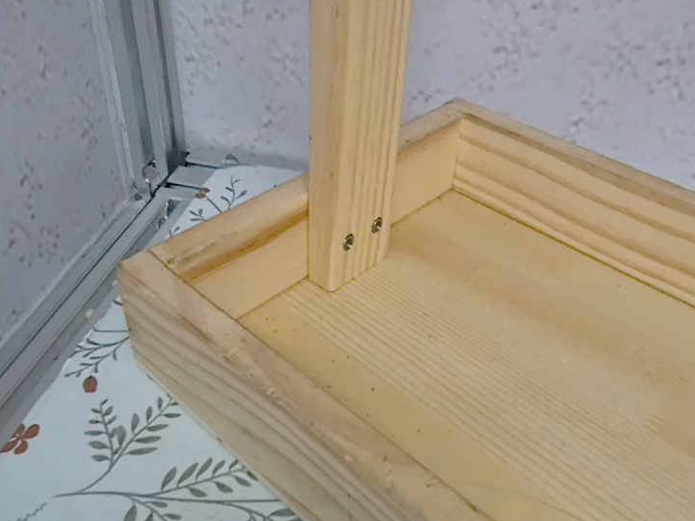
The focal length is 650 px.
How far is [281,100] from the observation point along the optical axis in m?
0.459

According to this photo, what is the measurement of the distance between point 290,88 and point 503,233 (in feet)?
0.579

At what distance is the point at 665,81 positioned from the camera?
15.44 inches

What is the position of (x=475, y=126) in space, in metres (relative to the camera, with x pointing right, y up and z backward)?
(0.071, 0.068, -0.377)

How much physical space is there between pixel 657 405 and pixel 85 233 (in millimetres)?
347

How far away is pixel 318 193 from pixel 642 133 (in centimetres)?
22.4

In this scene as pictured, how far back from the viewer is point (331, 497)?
208 mm

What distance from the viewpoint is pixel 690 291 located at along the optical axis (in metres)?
0.325

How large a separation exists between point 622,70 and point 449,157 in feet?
0.372

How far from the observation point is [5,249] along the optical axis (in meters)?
0.360

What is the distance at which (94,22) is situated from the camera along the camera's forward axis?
42.0 centimetres

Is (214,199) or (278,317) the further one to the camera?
(214,199)

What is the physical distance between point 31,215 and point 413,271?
219mm

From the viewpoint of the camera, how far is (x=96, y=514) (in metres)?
0.231

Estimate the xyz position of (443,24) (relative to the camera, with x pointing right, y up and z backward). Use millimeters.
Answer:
(57, 129, -407)

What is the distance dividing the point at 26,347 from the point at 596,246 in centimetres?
29.8

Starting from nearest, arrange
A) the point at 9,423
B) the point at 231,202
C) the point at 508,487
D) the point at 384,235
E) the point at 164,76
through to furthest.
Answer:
the point at 508,487 → the point at 9,423 → the point at 384,235 → the point at 231,202 → the point at 164,76

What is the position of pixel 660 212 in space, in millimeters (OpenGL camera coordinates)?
(152, 20, -321)

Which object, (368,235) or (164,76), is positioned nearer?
(368,235)

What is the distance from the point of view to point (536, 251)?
35.9 cm

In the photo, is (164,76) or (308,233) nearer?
(308,233)

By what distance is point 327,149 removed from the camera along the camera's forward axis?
0.291m

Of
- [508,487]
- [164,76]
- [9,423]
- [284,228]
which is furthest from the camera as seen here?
[164,76]
